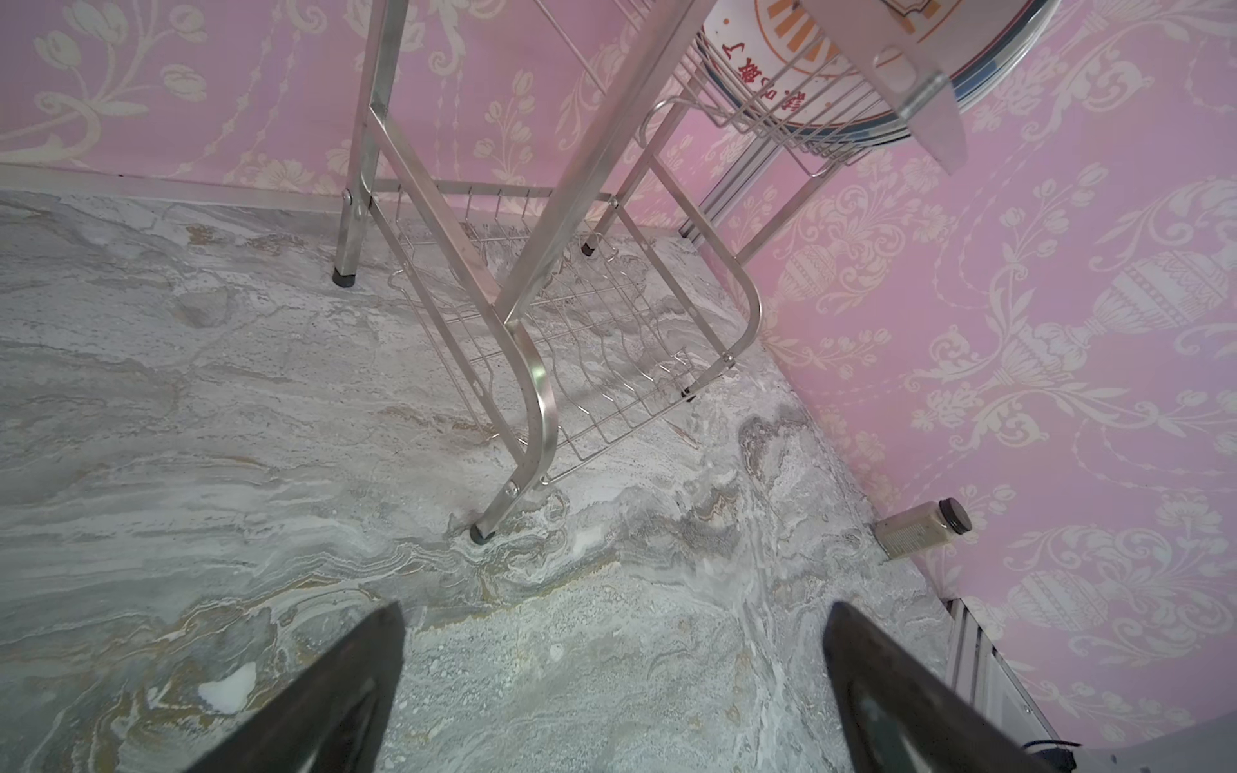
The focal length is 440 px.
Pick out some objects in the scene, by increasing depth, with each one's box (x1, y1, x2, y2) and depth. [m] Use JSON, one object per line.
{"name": "metal dish rack", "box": [333, 0, 966, 544], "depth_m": 0.485}
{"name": "glass jar", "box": [873, 498, 972, 558], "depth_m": 0.580}

